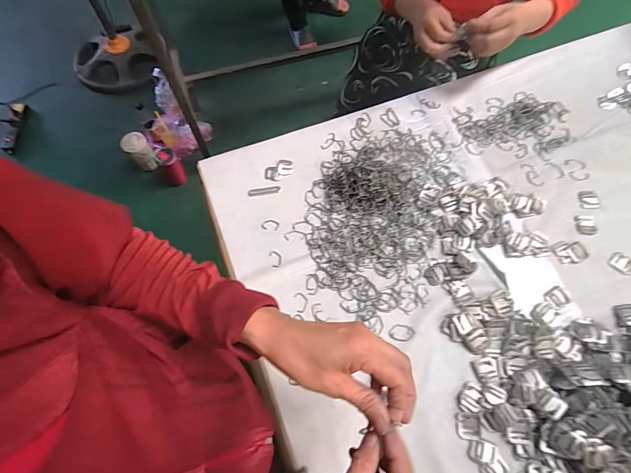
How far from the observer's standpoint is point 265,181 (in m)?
0.666

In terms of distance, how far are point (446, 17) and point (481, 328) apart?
1.899 feet

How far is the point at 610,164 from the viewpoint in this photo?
69.1 centimetres

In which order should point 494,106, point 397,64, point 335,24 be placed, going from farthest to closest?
point 335,24 > point 397,64 > point 494,106

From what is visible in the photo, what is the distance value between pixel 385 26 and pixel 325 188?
535 millimetres

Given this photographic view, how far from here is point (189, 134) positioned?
1593 mm

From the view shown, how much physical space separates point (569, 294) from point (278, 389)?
0.488 metres

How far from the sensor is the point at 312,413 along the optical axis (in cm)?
51.5

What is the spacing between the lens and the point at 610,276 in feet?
1.979

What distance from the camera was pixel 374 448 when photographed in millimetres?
279

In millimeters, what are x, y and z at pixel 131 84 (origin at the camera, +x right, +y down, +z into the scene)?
(-919, -760, 1799)

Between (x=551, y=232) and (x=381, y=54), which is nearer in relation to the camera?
(x=551, y=232)

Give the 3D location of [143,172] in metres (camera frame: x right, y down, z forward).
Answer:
(-0.766, -0.285, 1.603)

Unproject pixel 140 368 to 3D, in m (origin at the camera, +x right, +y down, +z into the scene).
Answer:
(-0.128, 0.097, 0.265)

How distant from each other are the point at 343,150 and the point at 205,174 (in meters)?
0.268

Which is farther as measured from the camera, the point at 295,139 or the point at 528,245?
the point at 295,139

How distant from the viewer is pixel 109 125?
164.4 centimetres

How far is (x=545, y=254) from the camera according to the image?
0.612 metres

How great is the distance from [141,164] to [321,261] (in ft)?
4.264

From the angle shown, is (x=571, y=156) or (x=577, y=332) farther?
(x=571, y=156)

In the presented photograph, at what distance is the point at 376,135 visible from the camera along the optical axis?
2.345 feet

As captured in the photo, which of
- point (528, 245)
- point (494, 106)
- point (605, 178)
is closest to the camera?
point (528, 245)

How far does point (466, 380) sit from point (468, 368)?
1.8 centimetres
